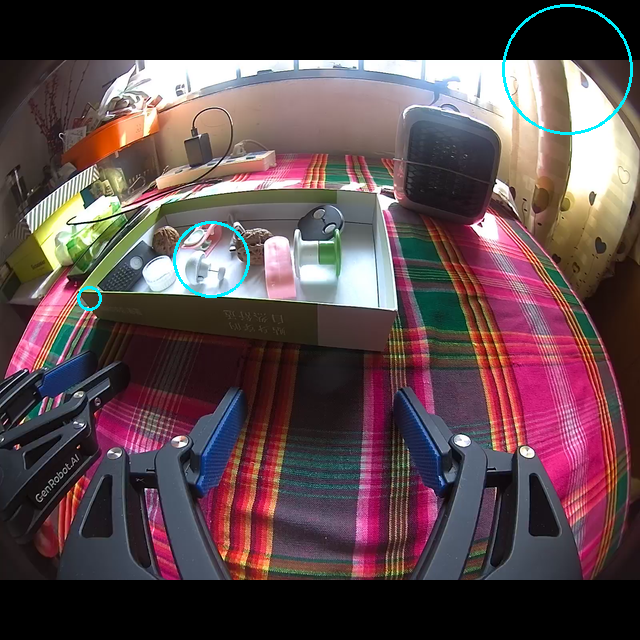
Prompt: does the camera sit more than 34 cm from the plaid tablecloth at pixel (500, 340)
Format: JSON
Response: {"result": false}

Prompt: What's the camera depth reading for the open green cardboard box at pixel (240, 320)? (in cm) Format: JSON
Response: {"result_cm": 12.8}

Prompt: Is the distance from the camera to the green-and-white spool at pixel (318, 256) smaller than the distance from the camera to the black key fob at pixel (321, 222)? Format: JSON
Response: {"result": true}

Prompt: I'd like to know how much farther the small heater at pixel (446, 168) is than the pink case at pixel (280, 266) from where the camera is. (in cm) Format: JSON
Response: {"result_cm": 3.9}

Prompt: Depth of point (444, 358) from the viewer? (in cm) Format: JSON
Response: {"result_cm": 13.4}

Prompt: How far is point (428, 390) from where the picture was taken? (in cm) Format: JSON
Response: {"result_cm": 12.3}

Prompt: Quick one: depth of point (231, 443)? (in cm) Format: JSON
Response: {"result_cm": 9.3}

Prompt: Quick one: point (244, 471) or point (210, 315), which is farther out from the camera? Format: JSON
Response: {"result": "point (210, 315)"}

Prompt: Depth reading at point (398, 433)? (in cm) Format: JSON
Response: {"result_cm": 11.0}

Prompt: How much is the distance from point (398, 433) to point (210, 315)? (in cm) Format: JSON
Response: {"result_cm": 11.7}

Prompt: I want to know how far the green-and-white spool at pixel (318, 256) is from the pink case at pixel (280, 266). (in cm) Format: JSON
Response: {"result_cm": 2.8}

